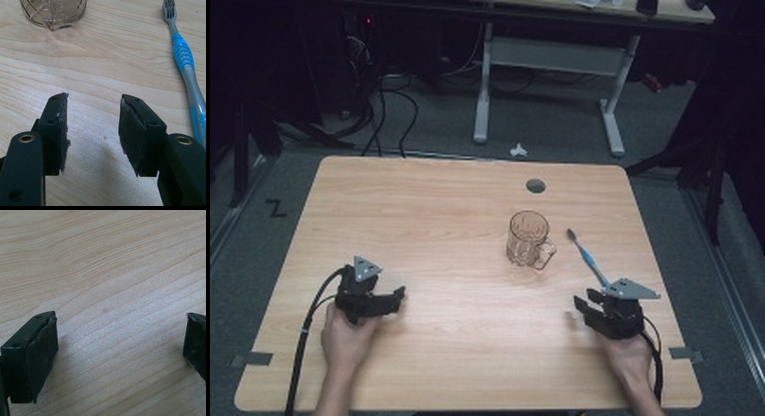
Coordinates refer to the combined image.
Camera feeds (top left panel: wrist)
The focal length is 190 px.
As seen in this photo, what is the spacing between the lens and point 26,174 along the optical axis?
0.167 feet

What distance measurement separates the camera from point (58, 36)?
0.182 metres

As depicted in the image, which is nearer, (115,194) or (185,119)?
(115,194)

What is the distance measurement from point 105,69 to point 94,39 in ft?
0.137

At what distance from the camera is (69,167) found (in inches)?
4.53

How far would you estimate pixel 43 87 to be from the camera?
146 mm

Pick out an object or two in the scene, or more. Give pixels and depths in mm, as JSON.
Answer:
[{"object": "blue-and-grey plastic toothbrush", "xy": [192, 88], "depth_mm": 149}]

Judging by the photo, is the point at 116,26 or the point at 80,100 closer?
the point at 80,100

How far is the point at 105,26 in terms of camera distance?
19.7 centimetres

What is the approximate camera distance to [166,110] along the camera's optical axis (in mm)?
147

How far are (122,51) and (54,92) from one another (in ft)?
0.252

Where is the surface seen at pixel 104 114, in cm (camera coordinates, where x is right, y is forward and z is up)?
(0.0, 13.9, -0.9)

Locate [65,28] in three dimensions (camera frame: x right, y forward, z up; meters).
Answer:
(-0.039, 0.188, 0.077)

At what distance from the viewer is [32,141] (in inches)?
2.57

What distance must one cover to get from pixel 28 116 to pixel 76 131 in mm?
38

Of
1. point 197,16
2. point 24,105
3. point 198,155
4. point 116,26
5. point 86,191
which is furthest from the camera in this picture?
point 197,16

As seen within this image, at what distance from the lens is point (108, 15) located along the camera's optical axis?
209 mm

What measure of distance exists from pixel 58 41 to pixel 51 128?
12.9 cm
